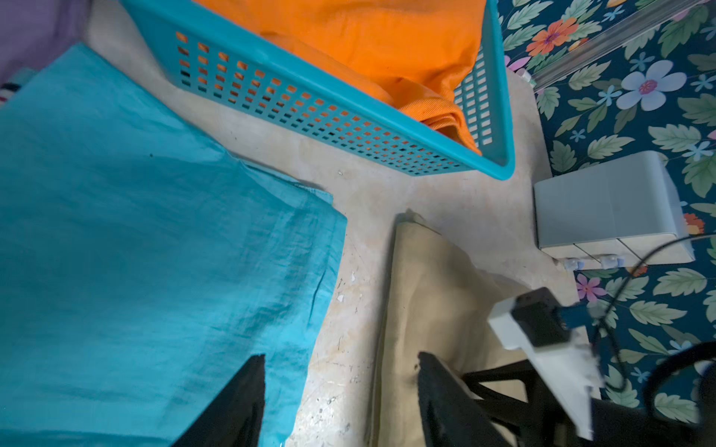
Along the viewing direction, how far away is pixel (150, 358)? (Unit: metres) 0.145 metres
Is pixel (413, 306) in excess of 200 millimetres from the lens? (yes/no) yes
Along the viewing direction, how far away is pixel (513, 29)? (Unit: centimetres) 51.2 centimetres
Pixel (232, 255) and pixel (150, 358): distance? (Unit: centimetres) 6.9 centimetres
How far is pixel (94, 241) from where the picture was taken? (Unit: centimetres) 14.0 centimetres
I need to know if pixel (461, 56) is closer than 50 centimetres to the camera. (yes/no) yes
